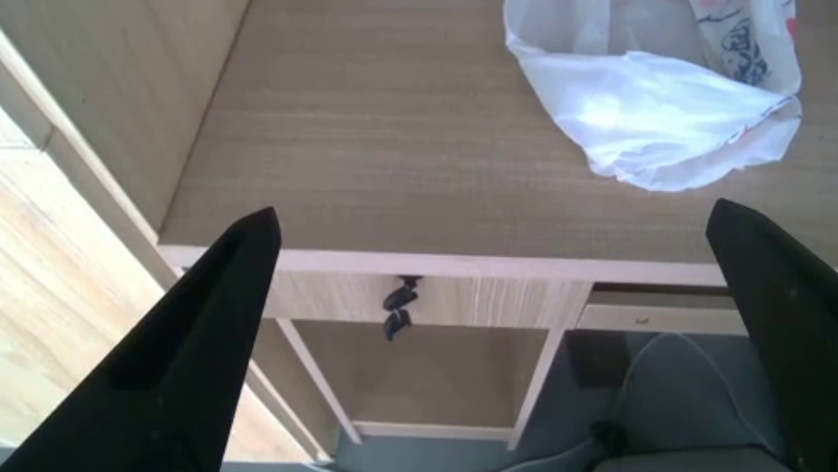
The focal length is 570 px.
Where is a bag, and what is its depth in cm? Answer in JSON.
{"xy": [644, 84], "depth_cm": 36.9}
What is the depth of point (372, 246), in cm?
38.8
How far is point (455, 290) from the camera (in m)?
0.454
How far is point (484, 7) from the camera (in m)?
0.536
